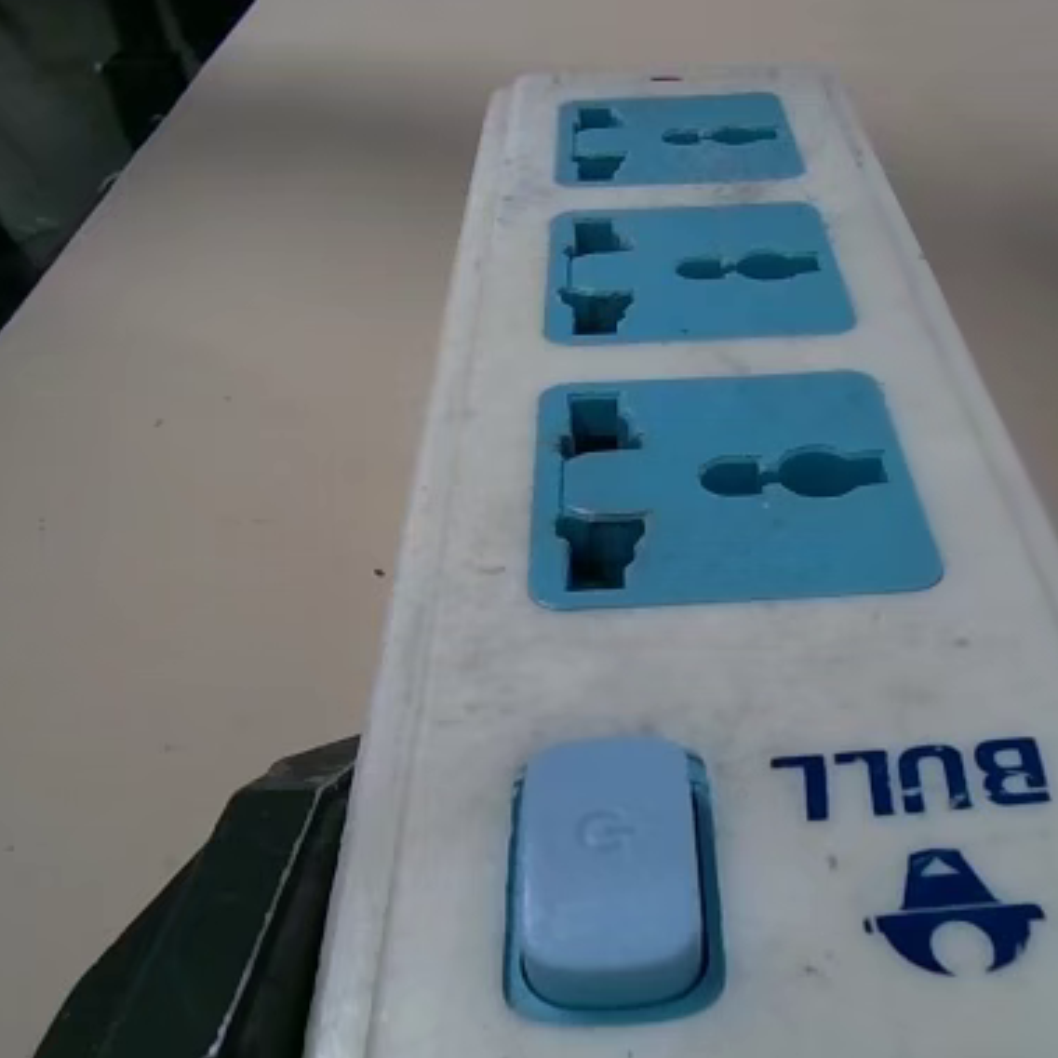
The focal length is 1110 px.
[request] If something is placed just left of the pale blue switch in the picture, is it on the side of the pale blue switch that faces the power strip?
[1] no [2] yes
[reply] [1]
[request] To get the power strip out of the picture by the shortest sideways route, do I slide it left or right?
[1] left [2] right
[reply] [2]
